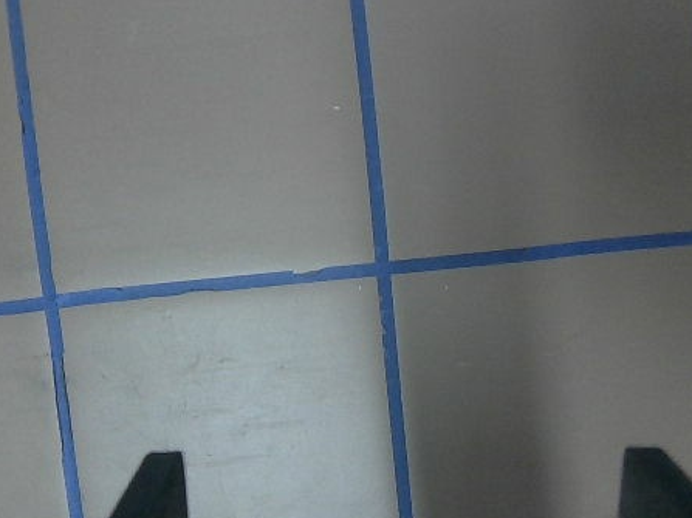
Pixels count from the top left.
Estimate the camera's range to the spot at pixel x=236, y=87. It's 510 mm away.
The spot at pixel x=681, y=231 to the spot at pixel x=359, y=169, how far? Straight line: 229 mm.
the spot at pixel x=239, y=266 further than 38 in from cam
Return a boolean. False
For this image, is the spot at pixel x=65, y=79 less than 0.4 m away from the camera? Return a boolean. False
